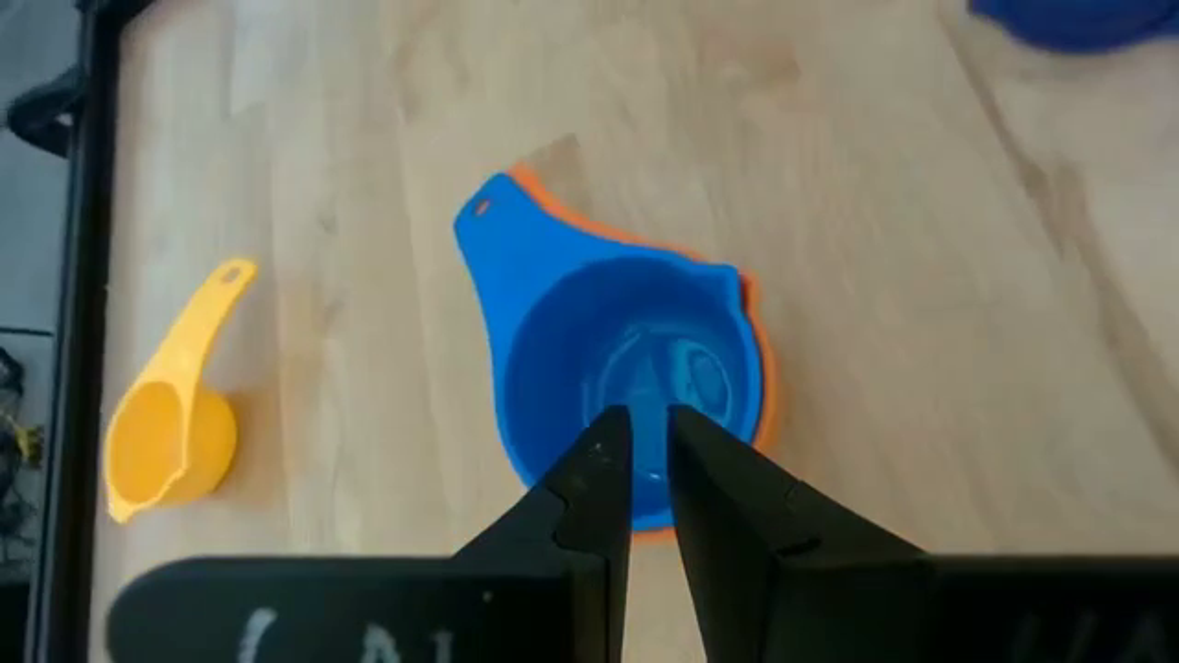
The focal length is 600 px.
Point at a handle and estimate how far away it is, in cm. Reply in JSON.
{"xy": [177, 361], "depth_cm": 29.2}
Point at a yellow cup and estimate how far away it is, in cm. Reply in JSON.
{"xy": [174, 426], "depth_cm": 30.8}
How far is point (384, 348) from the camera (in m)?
0.282
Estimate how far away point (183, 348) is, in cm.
29.3
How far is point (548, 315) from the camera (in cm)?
19.0
